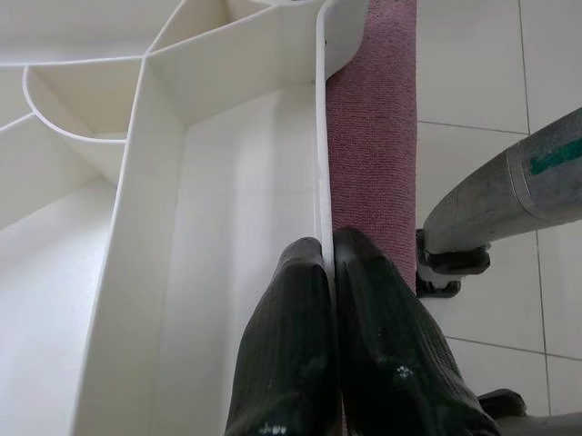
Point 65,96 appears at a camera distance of 150 mm.
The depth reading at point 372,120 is 145 mm.
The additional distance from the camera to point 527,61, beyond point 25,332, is 760 mm.
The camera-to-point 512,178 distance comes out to 364 mm.
